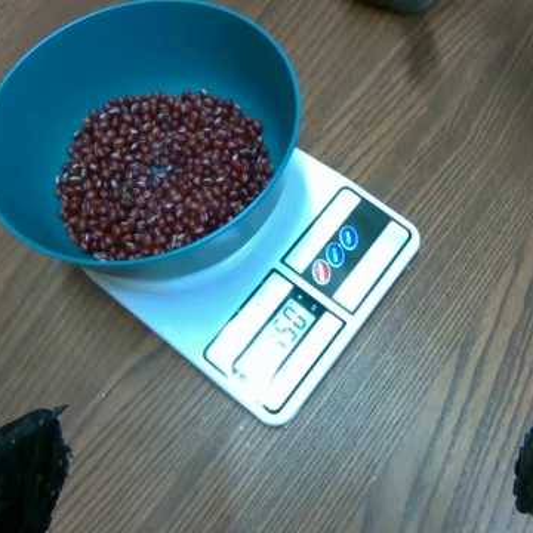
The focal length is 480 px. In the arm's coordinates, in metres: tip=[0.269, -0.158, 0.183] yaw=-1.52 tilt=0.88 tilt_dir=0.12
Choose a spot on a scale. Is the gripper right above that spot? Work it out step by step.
Scale: pixel (335, 253)
Where the gripper would land: (322, 466)
Offset right in the picture ≈ 0.008 m
Offset up in the picture ≈ 0.121 m
Picture right, in the arm's axes = (cos(yaw), sin(yaw)) = (cos(-1.52), sin(-1.52)) = (0.051, -0.999)
Picture up, in the arm's axes = (-sin(yaw), cos(yaw)) = (0.999, 0.051)
Move = offset right * picture right + offset up * picture up = 0.008 * (0.051, -0.999) + 0.121 * (0.999, 0.051) = (0.121, -0.002) m
Target = tip + move = (0.269, -0.158) + (0.121, -0.002) = (0.390, -0.160) m
Length of the move = sqrt(0.121^2 + (-0.002)^2) = 0.121 m
Lined up (within 0.02 m)? 0.121 >= 0.02, so no
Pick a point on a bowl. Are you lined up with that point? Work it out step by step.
Bowl: pixel (196, 43)
Where the gripper would land: (322, 466)
Offset right in the picture ≈ -0.073 m
Offset up in the picture ≈ 0.233 m
Picture right, in the arm's axes = (cos(yaw), sin(yaw)) = (cos(-1.52), sin(-1.52)) = (0.051, -0.999)
Picture up, in the arm's axes = (-sin(yaw), cos(yaw)) = (0.999, 0.051)
Move = offset right * picture right + offset up * picture up = -0.073 * (0.051, -0.999) + 0.233 * (0.999, 0.051) = (0.229, 0.085) m
Target = tip + move = (0.269, -0.158) + (0.229, 0.085) = (0.498, -0.073) m
Length of the move = sqrt(0.229^2 + 0.085^2) = 0.244 m
Lined up (within 0.02 m)? 0.244 >= 0.02, so no
